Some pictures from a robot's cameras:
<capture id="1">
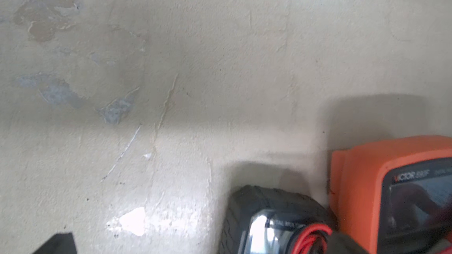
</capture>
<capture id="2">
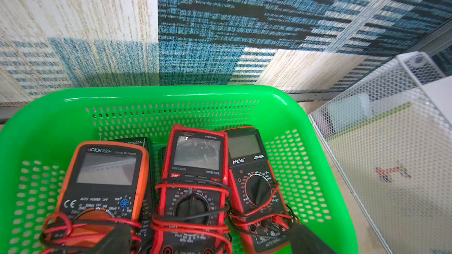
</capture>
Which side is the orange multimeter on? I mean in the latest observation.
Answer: Left.
